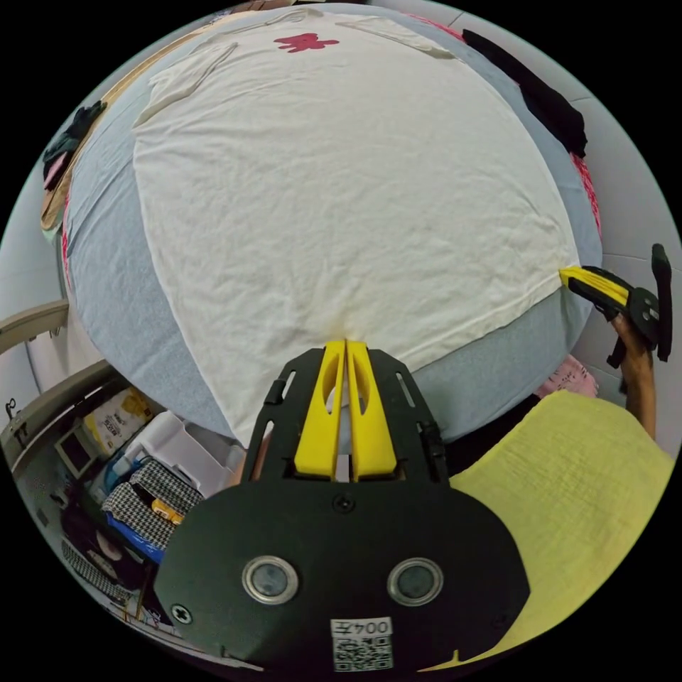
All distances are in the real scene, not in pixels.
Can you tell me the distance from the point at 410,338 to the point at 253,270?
6.76 inches

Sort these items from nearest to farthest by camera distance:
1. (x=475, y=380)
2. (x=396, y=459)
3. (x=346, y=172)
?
(x=396, y=459), (x=346, y=172), (x=475, y=380)

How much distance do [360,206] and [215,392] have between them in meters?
0.25

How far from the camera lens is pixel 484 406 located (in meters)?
0.25

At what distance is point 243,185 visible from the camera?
140 millimetres

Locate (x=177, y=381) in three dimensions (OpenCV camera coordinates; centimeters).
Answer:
(-20.4, 4.0, 18.8)

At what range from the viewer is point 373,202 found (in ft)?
0.53

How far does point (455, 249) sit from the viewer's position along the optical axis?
0.598 ft

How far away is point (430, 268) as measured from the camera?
18.6 centimetres

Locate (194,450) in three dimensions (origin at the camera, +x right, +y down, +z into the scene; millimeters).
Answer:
(-859, 584, 844)

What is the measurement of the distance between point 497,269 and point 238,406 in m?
0.35

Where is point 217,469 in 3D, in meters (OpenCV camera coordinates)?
(-0.801, 0.760, 0.956)

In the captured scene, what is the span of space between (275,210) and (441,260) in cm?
17.4

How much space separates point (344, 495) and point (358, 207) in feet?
0.69

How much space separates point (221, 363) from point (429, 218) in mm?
265

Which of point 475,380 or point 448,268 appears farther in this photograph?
point 475,380

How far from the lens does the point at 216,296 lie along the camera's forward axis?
0.552 feet

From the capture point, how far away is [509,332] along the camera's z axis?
21.9 cm

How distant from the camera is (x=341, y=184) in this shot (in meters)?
0.15

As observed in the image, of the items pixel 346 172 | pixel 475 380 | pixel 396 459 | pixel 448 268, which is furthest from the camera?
pixel 475 380

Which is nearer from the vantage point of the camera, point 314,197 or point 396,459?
point 396,459

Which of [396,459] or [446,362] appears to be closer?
[396,459]

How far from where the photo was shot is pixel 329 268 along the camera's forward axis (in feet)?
0.57
